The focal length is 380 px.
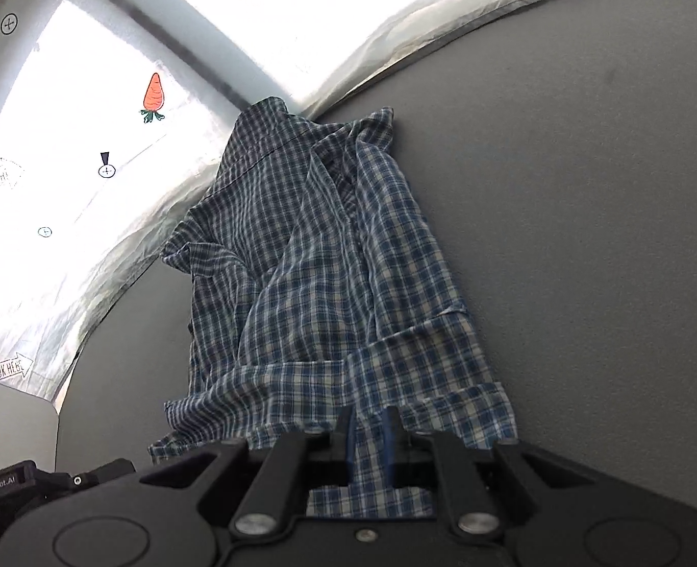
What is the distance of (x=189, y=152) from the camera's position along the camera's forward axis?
46.5 cm

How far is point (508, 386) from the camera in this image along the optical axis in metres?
0.174

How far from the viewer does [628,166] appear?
0.182m

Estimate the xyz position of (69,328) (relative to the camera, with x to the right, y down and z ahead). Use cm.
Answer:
(-60.2, 7.8, 65.2)

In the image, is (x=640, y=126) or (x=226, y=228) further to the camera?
(x=226, y=228)

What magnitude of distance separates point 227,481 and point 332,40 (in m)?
0.437

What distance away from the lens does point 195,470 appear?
0.075 metres

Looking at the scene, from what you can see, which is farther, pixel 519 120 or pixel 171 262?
pixel 171 262

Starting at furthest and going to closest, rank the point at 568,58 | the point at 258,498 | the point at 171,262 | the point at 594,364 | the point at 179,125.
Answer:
1. the point at 179,125
2. the point at 171,262
3. the point at 568,58
4. the point at 594,364
5. the point at 258,498

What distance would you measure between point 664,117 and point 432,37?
0.275 m

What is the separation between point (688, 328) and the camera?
0.128 metres

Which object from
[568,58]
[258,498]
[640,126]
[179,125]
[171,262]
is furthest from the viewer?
[179,125]

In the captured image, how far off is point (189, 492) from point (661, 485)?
0.591 ft

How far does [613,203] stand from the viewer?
18.1 centimetres

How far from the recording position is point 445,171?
0.884ft

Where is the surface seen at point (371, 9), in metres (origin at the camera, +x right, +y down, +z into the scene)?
(0.020, -0.308, 0.345)

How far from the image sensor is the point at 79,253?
56.1 cm

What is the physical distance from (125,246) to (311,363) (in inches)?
20.54

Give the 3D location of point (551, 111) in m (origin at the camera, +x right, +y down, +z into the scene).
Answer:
(0.149, -0.134, 0.237)

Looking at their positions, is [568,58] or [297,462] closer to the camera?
[297,462]

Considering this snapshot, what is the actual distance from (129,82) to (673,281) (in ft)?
1.755

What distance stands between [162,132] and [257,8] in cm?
20.2

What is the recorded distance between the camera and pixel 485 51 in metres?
0.319
